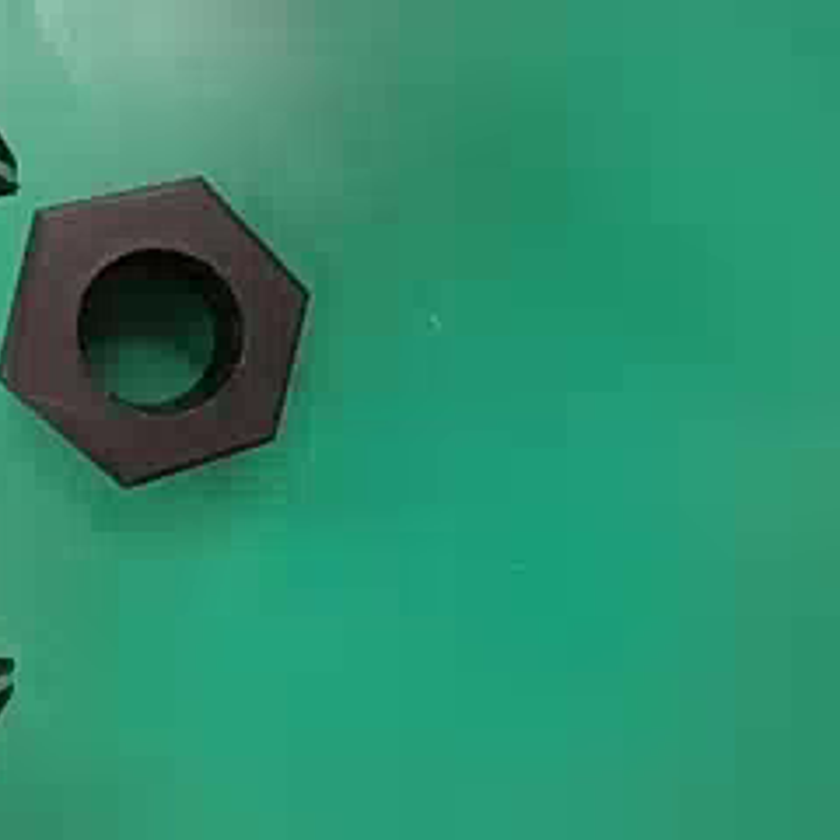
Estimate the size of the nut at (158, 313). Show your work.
True size ~ 9.6 cm
Endpoints: (119, 476), (191, 180)
Size in the image = sqrt((191 - 119)**2 + (476 - 180)**2) = 305 px
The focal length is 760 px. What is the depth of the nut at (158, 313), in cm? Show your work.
Distance = focal length * true size / size in the image = 760 * 9.6 / 305 = 23.9 cm
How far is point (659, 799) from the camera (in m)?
0.398
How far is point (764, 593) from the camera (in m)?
0.412
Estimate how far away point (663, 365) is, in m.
0.376
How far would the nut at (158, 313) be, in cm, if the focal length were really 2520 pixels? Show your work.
Distance = focal length * true size / size in the image = 2520 * 9.6 / 305 = 79.3 cm
